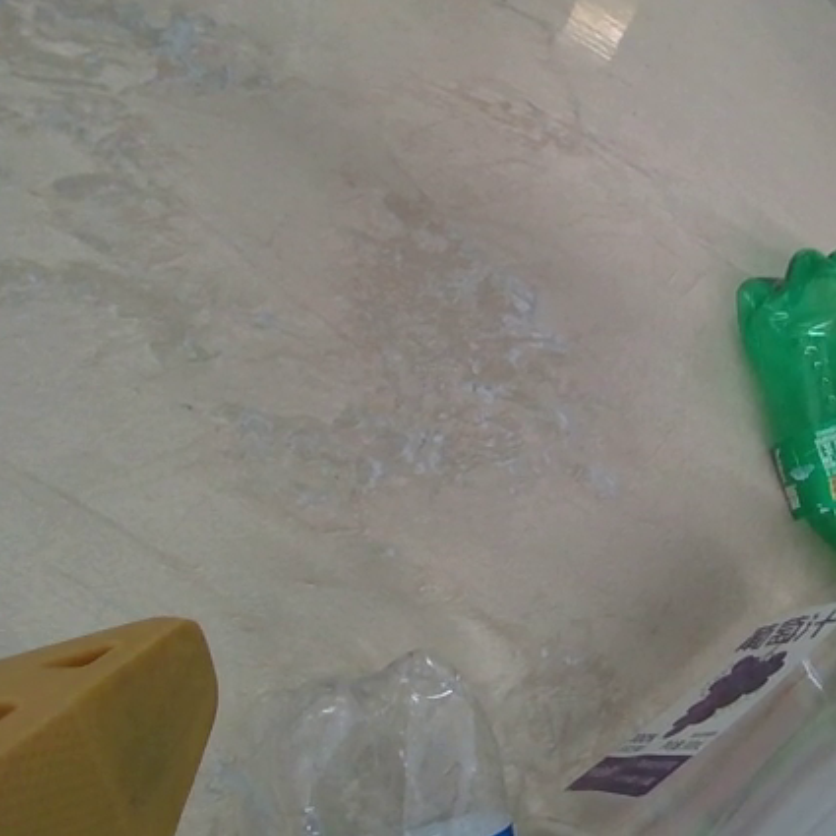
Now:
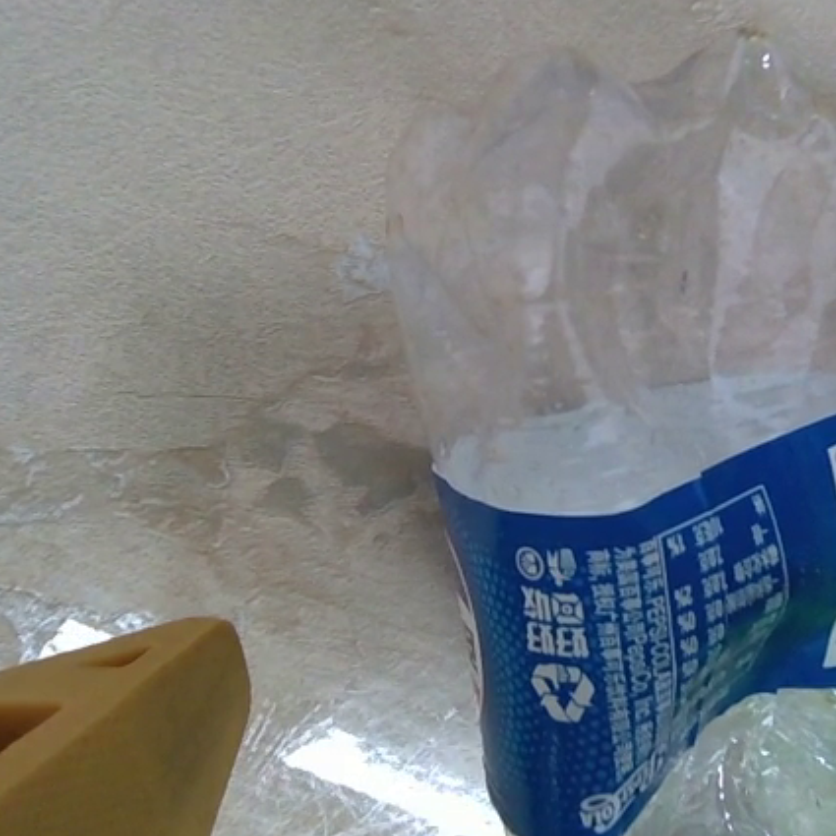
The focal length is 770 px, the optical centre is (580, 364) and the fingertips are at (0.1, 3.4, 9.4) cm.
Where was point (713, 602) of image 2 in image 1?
out of view
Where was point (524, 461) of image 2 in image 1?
out of view
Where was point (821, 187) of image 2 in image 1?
[462, 716]
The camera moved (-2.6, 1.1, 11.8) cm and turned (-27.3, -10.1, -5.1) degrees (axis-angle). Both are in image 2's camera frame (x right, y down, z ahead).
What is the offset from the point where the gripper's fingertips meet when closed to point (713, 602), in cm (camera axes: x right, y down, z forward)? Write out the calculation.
Match in image 1: out of view, so can't triangulate
Depth ≈ 8.3 cm
Right of the camera = (x − centre x) × depth / focal length = (713 − 580) × 8.3 / 770 = 1.4 cm
Down from the camera = (y − centre y) × depth / focal length = (602 − 364) × 8.3 / 770 = 2.6 cm
From the fingertips = (right, down, depth) − fingertips = (1.4, 2.6, 8.3) − (0.1, 3.4, 9.4) = (1.3, -0.8, -1.1) cm
Between the fingers? maybe
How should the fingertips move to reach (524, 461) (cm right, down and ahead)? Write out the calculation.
Match in image 1: out of view, so can't triangulate
Depth ≈ 8.2 cm
Right of the camera = (x − centre x) × depth / focal length = (524 − 580) × 8.2 / 770 = -0.6 cm
Down from the camera = (y − centre y) × depth / focal length = (461 − 364) × 8.2 / 770 = 1.0 cm
From the fingertips = (right, down, depth) − fingertips = (-0.6, 1.0, 8.2) − (0.1, 3.4, 9.4) = (-0.7, -2.4, -1.2) cm
Between the fingers? no
